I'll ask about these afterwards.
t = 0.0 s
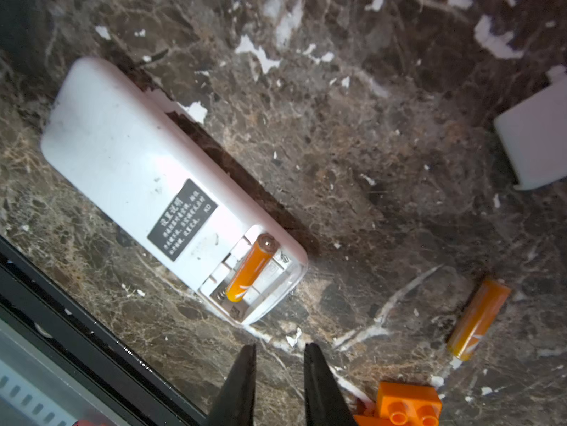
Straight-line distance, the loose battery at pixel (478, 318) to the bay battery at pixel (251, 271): 11.2 cm.
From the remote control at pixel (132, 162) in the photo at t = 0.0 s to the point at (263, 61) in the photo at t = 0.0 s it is 7.1 cm.
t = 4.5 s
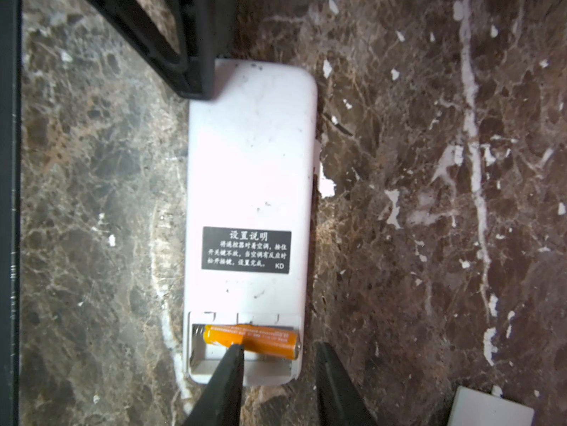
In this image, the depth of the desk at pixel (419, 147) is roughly 12.4 cm.
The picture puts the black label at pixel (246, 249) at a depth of 10.0 cm.
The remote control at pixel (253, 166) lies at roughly 9.9 cm from the camera.
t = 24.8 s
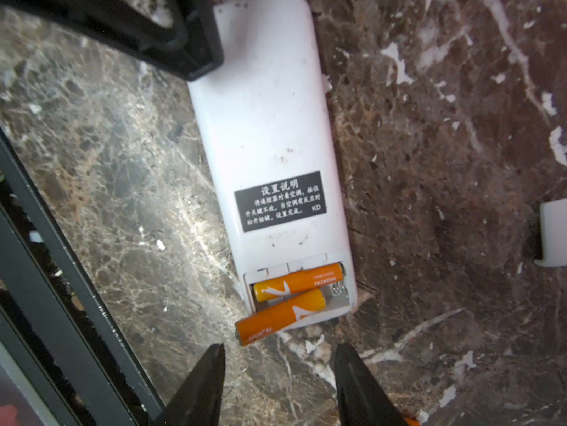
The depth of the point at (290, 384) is 13.8 cm.
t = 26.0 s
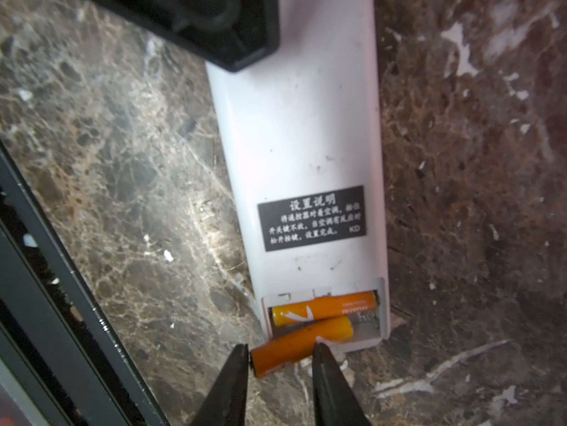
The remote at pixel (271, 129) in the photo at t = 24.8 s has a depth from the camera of 9.7 cm.
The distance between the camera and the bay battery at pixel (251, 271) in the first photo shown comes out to 10.8 cm.
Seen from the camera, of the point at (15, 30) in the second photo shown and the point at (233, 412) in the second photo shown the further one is the point at (15, 30) in the second photo shown.
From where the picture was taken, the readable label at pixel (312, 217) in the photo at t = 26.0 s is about 8.5 cm away.
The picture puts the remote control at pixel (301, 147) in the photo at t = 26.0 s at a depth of 8.0 cm.
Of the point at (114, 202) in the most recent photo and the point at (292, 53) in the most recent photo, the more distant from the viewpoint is the point at (114, 202) in the most recent photo.
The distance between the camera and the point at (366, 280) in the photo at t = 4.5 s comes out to 12.6 cm.
